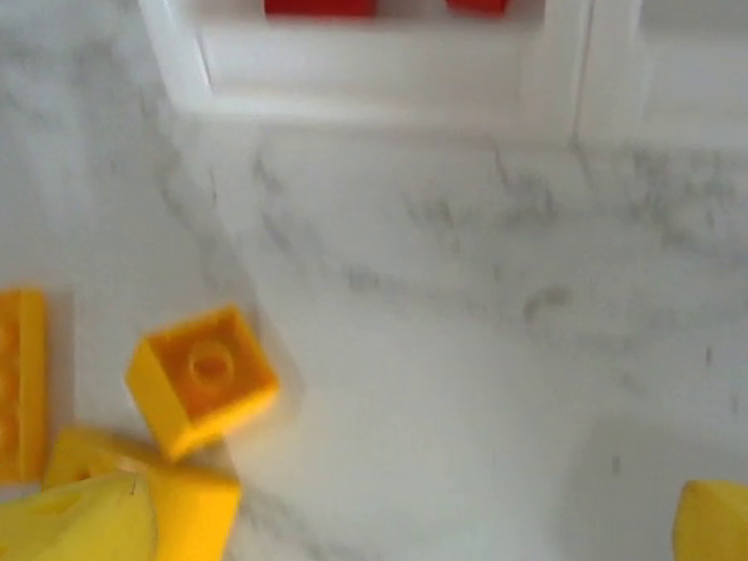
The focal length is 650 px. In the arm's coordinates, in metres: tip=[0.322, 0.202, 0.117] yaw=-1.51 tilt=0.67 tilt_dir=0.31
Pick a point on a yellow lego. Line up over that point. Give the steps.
Yellow lego: at (202, 378)
Spot straight below the gripper: (483, 458)
Error right in the image ~ -0.079 m
Error up in the image ~ 0.023 m
Image right, in the arm's axes = (cos(yaw), sin(yaw)) = (cos(-1.51), sin(-1.51)) = (0.061, -0.998)
Image up, in the arm's axes = (-sin(yaw), cos(yaw)) = (0.998, 0.061)
Move = error right * image right + error up * image up = -0.079 * (0.061, -0.998) + 0.023 * (0.998, 0.061) = (0.018, 0.080) m
Target = tip + move = (0.322, 0.202) + (0.018, 0.080) = (0.340, 0.282) m
Length of the move = sqrt(0.018**2 + 0.080**2) = 0.082 m
Already lined up (within 0.02 m)? 0.082 >= 0.02, so no
